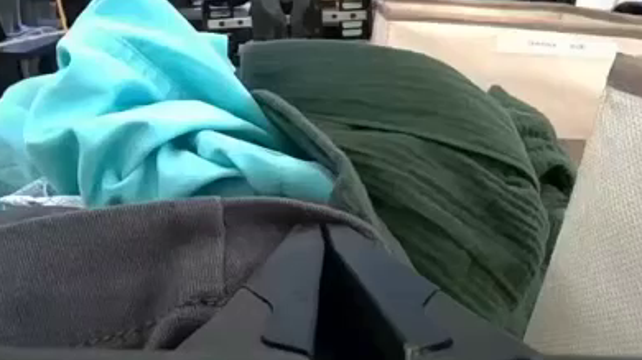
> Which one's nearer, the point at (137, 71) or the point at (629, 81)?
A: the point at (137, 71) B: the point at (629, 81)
B
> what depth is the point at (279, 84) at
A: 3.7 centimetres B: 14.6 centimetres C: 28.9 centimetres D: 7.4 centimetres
C
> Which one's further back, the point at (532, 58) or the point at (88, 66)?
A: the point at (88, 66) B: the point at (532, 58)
B
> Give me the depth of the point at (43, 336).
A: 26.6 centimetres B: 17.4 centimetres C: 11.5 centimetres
C
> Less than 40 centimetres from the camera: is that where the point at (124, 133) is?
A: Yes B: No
A
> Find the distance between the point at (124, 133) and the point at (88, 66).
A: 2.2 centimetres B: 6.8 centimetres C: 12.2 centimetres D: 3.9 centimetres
D
